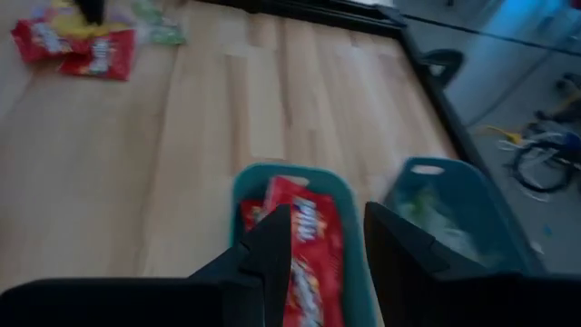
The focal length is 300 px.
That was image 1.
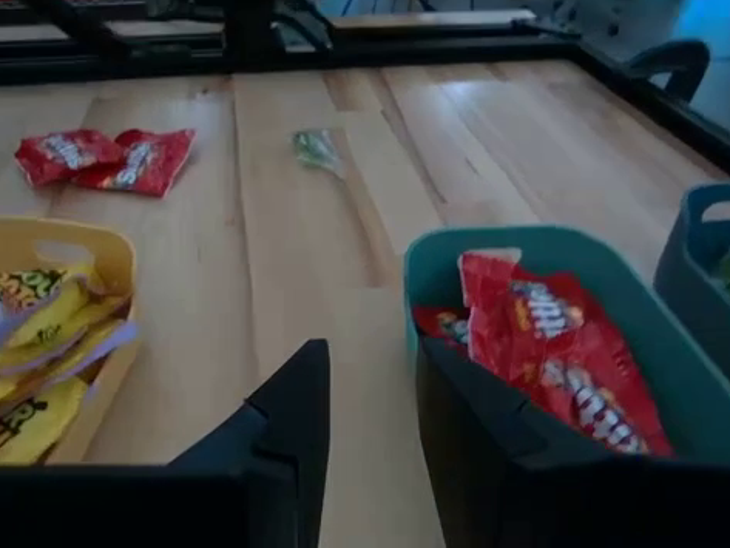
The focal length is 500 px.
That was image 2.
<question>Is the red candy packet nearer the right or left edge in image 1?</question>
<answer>Left.</answer>
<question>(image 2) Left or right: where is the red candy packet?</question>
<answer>Right.</answer>
